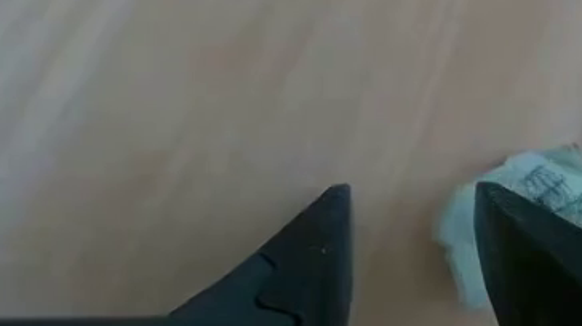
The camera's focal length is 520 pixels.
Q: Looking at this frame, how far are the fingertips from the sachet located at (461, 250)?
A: 18mm
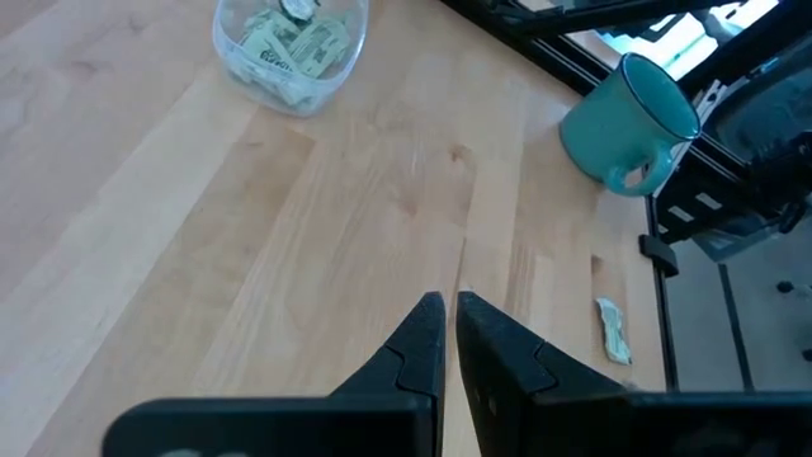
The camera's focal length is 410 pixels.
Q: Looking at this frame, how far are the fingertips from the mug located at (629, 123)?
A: 377mm
